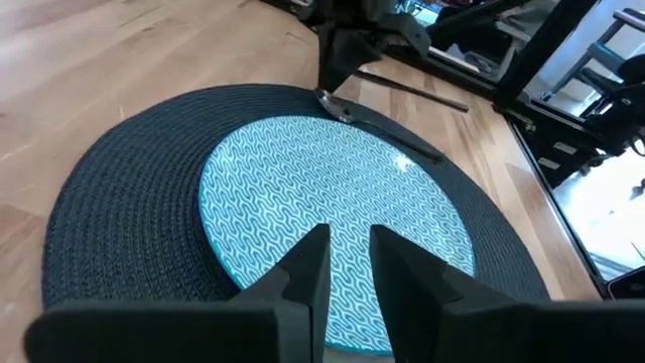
Camera distance of the spot at column 450, row 245?
Options: 0.07 m | 0.53 m | 0.13 m | 0.26 m
=> 0.26 m
Estimate depth: the spot at column 383, row 254.
Options: 0.29 m | 0.05 m | 0.17 m | 0.09 m
=> 0.09 m
If I'm looking through this camera, how far away is the spot at column 550, row 112?
Options: 0.89 m | 0.63 m
=> 0.63 m
whether the spot at column 394, row 223 is farther from the viewer than the spot at column 81, row 249
Options: No | Yes
=> Yes
Along the viewing direction, how far away is the spot at column 88, row 112?
Options: 0.38 m | 0.26 m
=> 0.26 m
Depth reading at the spot at column 365, row 282?
Options: 0.45 m | 0.22 m | 0.93 m
=> 0.22 m
Can you measure the spot at column 81, row 249 to the spot at column 88, row 112?
Options: 0.04 m | 0.07 m | 0.13 m | 0.24 m
=> 0.13 m
